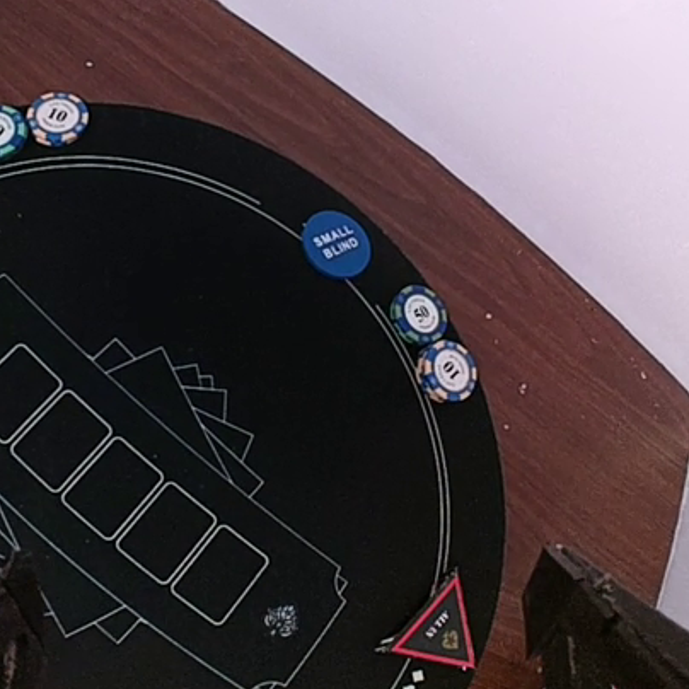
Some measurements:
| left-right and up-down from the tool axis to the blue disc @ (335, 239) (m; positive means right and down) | [0.033, 0.037] |
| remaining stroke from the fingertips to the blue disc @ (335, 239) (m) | 0.295 |
